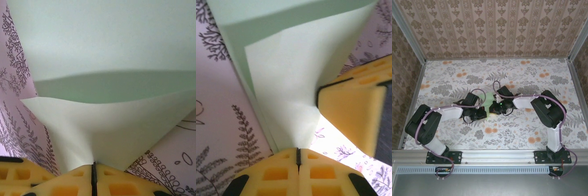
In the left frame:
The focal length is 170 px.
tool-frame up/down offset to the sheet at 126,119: 38 millimetres up
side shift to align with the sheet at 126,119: 12 millimetres right
